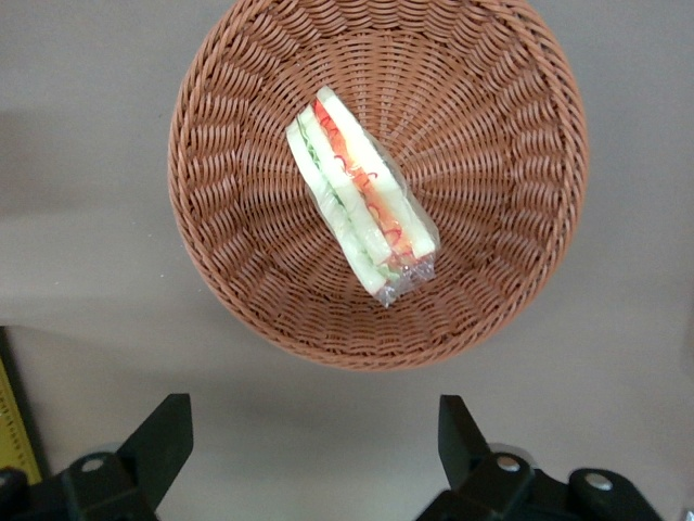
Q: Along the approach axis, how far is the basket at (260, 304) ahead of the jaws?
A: 17.9 cm.
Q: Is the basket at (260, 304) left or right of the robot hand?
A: Left.
